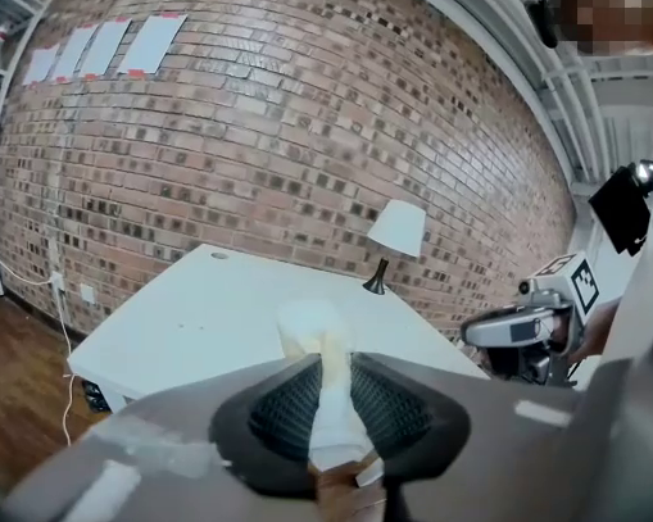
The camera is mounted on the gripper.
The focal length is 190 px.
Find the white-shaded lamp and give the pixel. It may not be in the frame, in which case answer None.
(395, 235)
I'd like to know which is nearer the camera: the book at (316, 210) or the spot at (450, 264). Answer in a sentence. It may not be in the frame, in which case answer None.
None
